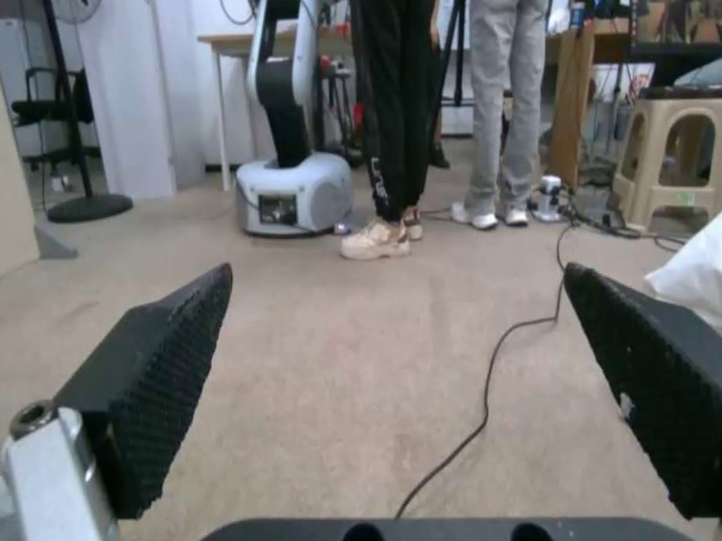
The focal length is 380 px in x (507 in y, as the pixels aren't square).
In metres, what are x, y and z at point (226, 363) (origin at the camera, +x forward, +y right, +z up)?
(0.969, -0.343, -0.177)

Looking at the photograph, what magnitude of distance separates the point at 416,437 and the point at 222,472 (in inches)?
14.60

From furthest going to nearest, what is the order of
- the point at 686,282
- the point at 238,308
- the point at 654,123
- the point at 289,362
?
the point at 654,123 → the point at 238,308 → the point at 289,362 → the point at 686,282

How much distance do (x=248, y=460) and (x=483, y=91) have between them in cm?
146.5

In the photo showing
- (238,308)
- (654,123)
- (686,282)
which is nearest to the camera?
(686,282)

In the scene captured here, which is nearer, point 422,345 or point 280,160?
point 422,345

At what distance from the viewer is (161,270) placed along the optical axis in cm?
147.7

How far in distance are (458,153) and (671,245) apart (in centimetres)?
201.9

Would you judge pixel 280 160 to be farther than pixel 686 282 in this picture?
Yes

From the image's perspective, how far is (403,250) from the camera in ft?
5.06

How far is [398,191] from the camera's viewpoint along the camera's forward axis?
1.49 meters

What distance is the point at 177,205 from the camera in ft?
7.45

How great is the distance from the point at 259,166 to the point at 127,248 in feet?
2.10

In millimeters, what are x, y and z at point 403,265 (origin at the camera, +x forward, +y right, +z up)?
(1471, 166, 16)

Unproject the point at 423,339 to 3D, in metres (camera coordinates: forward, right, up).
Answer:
(1.049, 0.172, -0.142)

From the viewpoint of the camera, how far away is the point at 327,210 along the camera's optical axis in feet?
5.73

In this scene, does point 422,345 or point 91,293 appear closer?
point 422,345

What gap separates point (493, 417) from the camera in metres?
0.79

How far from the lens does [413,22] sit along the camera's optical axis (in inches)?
54.71

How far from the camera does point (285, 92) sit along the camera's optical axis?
1.63 metres

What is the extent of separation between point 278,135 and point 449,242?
85.9cm

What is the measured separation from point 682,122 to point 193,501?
83.22 inches

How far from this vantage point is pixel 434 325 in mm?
1100
